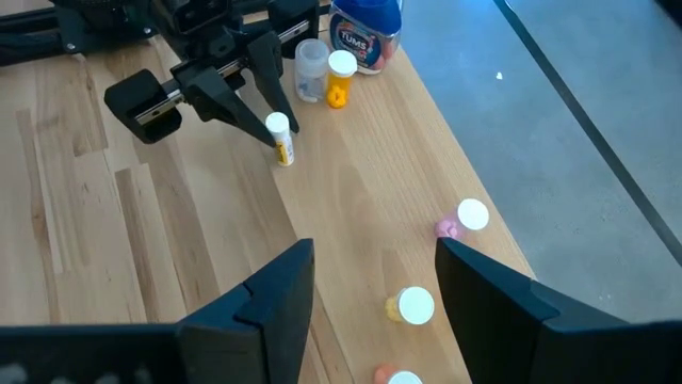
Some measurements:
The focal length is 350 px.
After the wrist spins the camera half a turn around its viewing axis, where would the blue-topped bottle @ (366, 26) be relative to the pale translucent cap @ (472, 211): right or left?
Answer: Right.
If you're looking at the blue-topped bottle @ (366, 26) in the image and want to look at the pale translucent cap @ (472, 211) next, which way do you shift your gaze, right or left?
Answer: Right.
